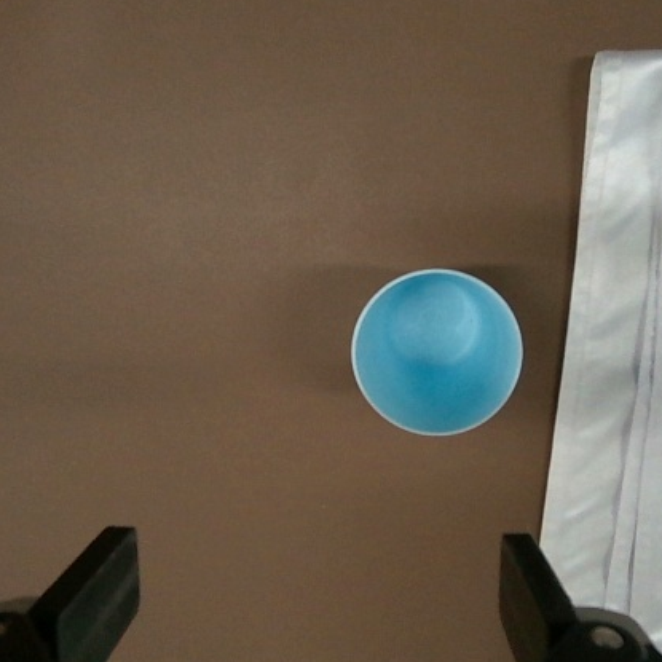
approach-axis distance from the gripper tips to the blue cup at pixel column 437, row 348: 0.20 metres
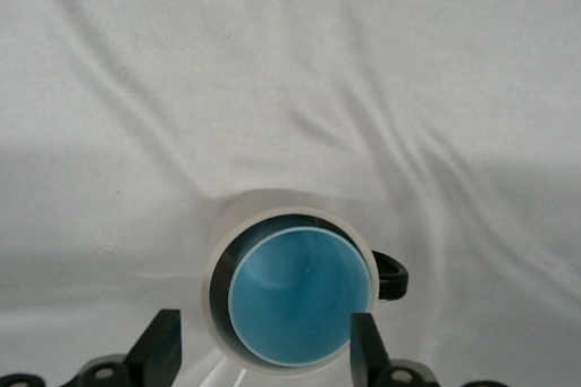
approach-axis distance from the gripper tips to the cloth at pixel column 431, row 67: 0.17 metres
